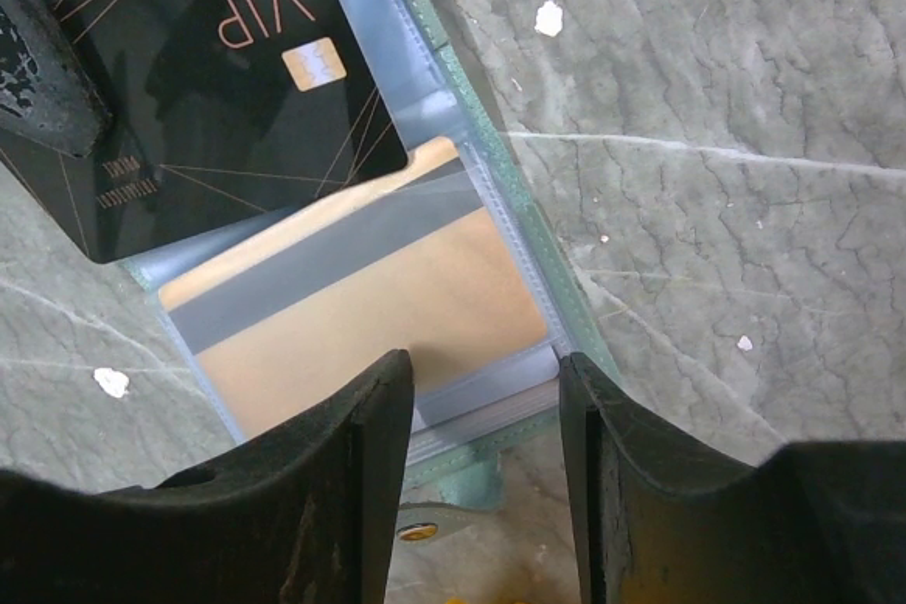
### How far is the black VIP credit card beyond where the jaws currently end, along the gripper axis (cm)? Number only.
3.3

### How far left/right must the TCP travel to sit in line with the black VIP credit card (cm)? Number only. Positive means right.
-5.5

